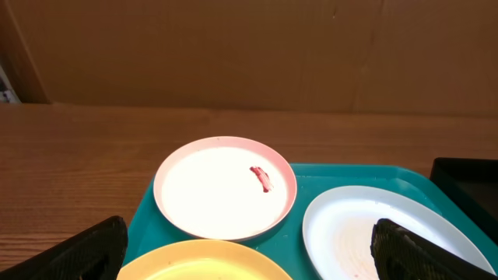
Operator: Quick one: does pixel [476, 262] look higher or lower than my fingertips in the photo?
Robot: Lower.
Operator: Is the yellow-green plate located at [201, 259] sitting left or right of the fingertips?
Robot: Left.
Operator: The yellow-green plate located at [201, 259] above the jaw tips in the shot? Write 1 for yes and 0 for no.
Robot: 0.
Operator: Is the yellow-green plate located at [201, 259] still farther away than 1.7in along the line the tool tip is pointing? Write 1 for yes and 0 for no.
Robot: 1
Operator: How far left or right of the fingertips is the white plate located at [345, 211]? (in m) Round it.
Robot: 0.12m right.
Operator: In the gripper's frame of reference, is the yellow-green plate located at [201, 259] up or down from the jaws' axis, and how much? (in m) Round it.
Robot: 0.15m down.
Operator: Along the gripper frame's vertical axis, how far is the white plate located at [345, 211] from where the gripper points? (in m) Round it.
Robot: 0.15m down.
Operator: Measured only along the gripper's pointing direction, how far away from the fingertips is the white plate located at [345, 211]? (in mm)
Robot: 181mm.
